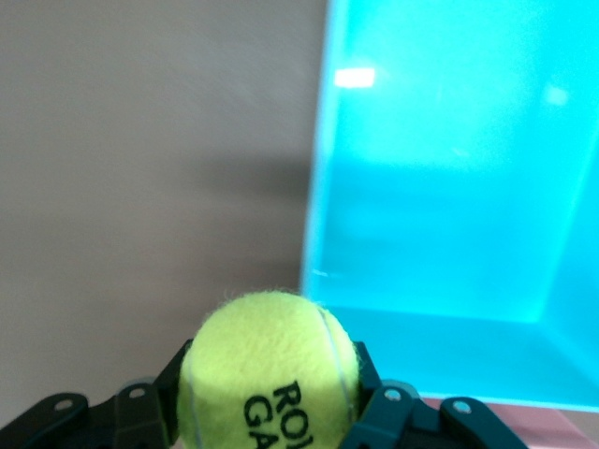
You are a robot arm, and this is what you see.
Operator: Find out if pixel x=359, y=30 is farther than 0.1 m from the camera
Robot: yep
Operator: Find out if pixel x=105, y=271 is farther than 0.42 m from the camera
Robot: nope
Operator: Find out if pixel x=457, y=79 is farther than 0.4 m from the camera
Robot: nope
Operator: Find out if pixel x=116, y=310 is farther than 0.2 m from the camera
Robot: yep
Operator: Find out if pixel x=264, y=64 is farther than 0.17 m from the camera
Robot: yep
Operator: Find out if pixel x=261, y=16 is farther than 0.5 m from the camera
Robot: nope
